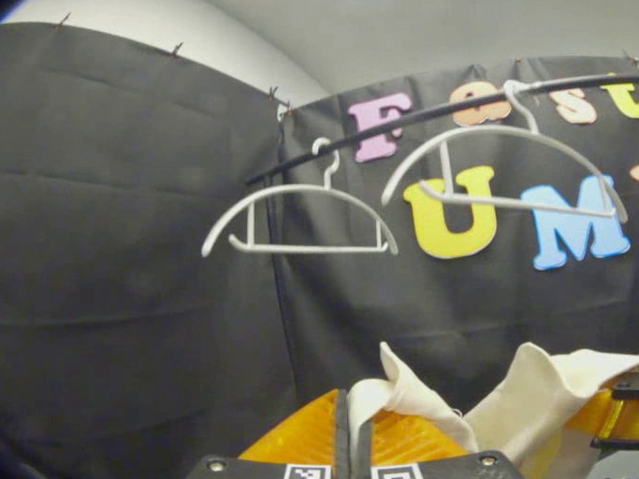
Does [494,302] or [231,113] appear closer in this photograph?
[494,302]

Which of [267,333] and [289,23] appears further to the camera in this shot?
[289,23]

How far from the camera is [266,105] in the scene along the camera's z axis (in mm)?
1496

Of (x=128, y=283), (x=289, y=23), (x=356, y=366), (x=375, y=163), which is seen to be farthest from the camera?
(x=289, y=23)

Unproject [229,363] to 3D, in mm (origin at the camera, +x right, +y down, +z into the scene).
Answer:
(-299, 452, 865)

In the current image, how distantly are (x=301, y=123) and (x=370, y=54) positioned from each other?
65.56 inches

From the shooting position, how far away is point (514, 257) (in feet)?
2.69

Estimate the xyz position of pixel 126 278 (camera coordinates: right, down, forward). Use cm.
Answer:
(-53.5, 12.0, 69.7)

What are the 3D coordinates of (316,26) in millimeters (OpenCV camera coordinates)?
(-87, -2157, 2036)

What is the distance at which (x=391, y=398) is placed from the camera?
0.11 meters

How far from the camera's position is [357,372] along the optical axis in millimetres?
976

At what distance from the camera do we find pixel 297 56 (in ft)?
8.12

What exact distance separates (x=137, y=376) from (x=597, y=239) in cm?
145.7

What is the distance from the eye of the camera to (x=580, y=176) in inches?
28.56

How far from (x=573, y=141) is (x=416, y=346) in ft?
3.44

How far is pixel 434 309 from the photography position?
91.2 centimetres

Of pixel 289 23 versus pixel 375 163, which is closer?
pixel 375 163

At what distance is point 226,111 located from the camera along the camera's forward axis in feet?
4.01

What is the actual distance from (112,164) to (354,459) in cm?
97.7

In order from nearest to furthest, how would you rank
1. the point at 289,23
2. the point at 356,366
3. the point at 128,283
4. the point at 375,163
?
the point at 128,283, the point at 356,366, the point at 375,163, the point at 289,23

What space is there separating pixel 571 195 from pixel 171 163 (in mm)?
1385

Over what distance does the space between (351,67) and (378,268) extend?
2613 millimetres

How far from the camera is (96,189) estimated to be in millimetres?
668
